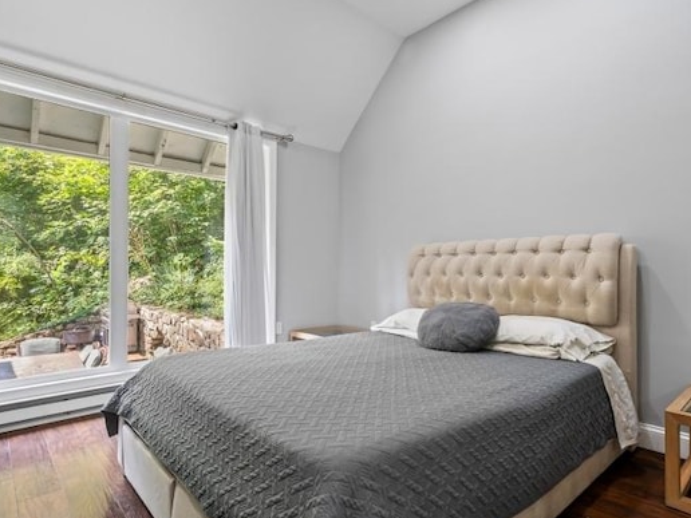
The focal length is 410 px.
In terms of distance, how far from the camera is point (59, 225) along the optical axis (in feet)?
9.56

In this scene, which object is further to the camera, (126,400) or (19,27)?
(19,27)

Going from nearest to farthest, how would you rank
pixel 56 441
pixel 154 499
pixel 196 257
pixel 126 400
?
pixel 154 499 → pixel 126 400 → pixel 56 441 → pixel 196 257

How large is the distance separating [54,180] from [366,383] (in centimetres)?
270

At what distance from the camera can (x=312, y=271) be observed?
4.12 meters

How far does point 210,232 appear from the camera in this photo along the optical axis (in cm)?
363

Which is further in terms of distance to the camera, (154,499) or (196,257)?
(196,257)

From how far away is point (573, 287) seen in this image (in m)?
2.36

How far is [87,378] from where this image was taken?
9.59 ft

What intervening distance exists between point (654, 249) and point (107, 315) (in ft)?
11.9

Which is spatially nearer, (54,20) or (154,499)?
(154,499)

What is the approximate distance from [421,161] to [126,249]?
8.04 feet

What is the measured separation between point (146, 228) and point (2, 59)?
1.32m

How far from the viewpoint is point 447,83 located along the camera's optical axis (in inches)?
130

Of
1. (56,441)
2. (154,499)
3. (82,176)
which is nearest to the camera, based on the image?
(154,499)

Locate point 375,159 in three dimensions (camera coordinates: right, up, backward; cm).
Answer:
(30, 95, -393)

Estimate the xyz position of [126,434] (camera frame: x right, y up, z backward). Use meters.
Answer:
(-1.00, -0.81, -1.88)

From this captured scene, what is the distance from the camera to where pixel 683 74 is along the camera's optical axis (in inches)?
84.2

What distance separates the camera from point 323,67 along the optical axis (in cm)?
353

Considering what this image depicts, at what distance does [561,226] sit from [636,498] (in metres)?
1.54

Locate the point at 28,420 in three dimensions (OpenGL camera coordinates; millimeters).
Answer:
(-2019, -1037, -2641)

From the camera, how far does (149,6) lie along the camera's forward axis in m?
2.64

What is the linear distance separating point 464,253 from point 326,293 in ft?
5.49
